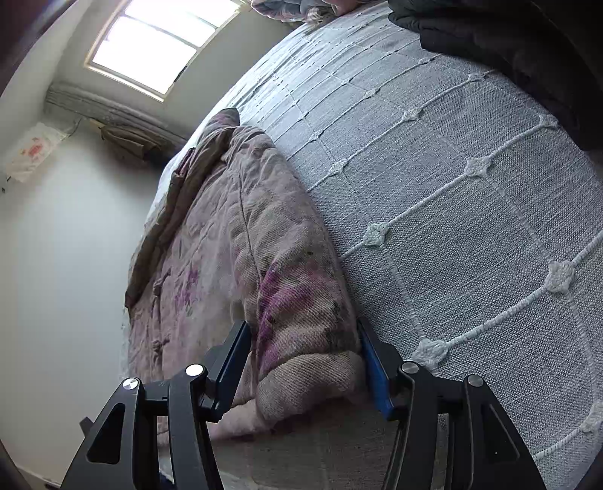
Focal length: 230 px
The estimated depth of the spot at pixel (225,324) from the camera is 16.3 cm.
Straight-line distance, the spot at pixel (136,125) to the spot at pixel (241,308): 277.0 cm.
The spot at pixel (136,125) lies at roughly 168.8 cm from the camera.
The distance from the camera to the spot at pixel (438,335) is 9.3 cm.
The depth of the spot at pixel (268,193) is 17.0 cm.
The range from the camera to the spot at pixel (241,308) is 14.7 cm.
